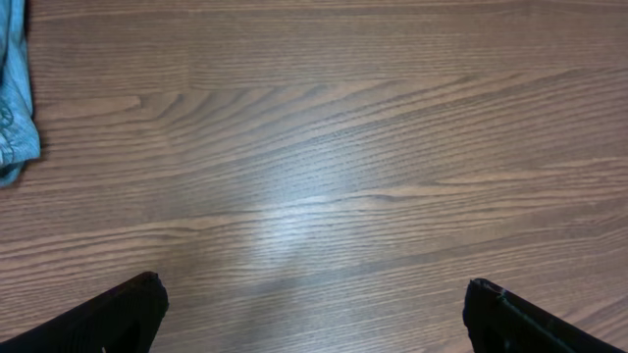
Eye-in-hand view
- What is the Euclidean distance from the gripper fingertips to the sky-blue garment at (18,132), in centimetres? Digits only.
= 29.1
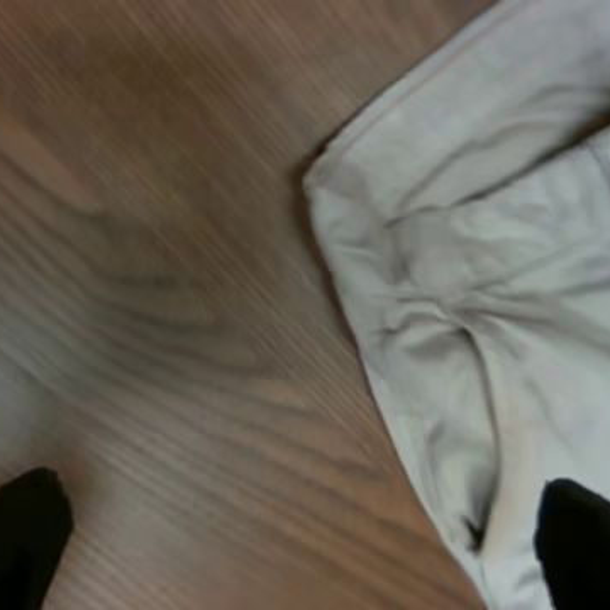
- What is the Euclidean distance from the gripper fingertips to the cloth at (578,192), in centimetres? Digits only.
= 22.6
